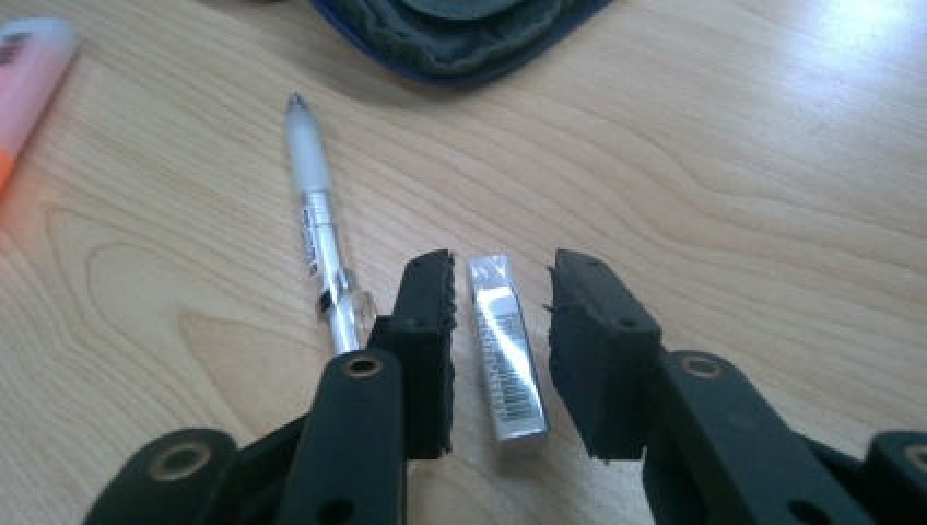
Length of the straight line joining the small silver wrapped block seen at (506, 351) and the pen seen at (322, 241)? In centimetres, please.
~6.1 cm
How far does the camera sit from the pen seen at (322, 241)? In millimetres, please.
About 130 mm.
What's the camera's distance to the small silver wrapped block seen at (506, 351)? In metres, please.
I'd estimate 0.101 m.
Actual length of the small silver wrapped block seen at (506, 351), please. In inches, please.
1.5 in.
